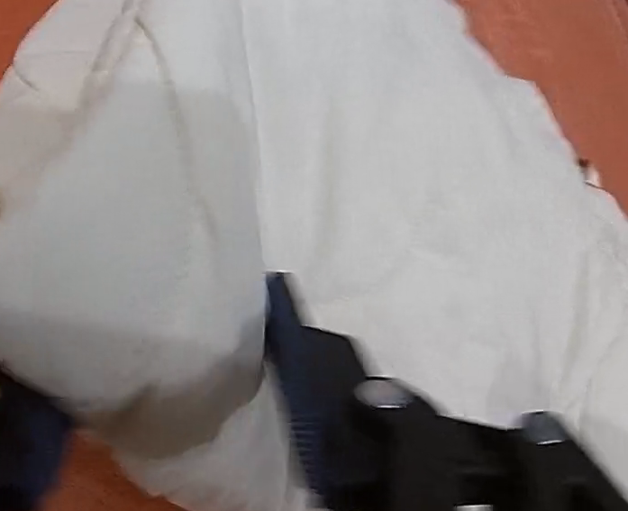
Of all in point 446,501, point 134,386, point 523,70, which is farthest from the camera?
point 523,70

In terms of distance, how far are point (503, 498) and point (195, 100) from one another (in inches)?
3.78

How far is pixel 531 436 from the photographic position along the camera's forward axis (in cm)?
7.8

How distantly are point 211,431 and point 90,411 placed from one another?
0.101 feet

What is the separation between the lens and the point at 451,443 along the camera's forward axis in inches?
2.95

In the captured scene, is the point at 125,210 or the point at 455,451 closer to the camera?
the point at 455,451

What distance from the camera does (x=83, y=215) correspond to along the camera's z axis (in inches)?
3.52

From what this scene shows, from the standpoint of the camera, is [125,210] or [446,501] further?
[125,210]

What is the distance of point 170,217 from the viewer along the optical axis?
103 mm

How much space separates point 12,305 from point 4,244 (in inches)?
0.40

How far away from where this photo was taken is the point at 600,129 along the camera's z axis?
1.869 feet

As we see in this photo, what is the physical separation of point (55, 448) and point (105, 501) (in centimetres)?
7.0

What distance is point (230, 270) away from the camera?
0.110m

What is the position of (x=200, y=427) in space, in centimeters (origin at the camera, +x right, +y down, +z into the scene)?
(-2.2, 3.7, 11.2)

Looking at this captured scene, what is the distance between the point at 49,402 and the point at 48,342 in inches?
0.44

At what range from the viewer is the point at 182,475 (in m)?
0.118

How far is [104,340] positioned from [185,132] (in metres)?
0.046

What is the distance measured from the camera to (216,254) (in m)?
0.109

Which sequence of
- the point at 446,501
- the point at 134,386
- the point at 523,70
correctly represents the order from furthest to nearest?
the point at 523,70
the point at 134,386
the point at 446,501

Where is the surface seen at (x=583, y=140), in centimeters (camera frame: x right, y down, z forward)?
(27.6, -9.9, 50.5)

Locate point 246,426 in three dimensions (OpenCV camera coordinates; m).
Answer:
(-0.014, 0.039, 0.123)

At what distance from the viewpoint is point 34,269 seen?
0.082 m

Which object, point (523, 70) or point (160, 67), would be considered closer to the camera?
point (160, 67)
